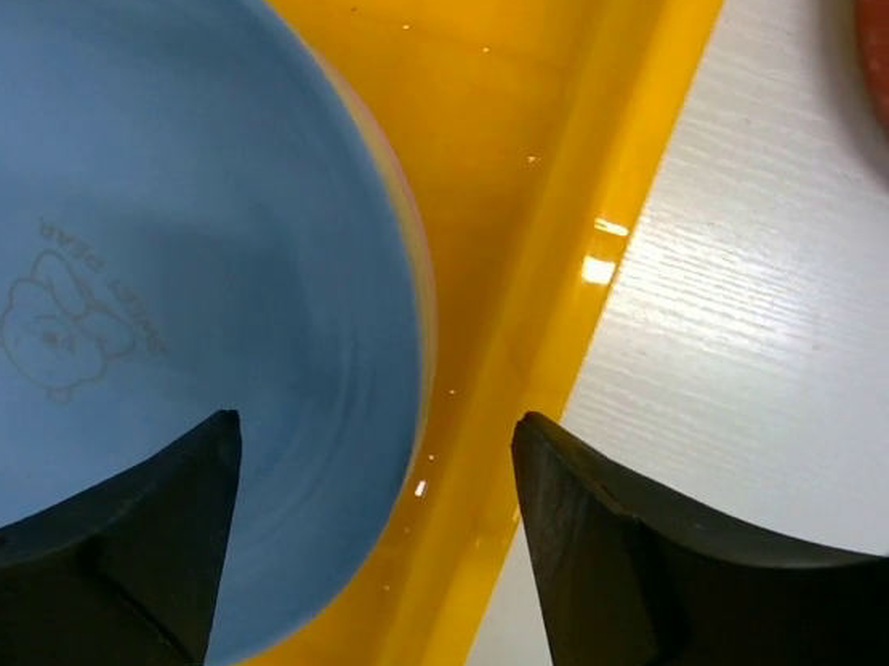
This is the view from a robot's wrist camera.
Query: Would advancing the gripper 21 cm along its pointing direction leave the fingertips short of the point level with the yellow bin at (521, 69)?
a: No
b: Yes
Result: a
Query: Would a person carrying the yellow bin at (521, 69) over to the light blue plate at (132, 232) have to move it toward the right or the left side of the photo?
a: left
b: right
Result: a
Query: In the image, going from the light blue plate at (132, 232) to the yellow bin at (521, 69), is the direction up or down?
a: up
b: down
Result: a
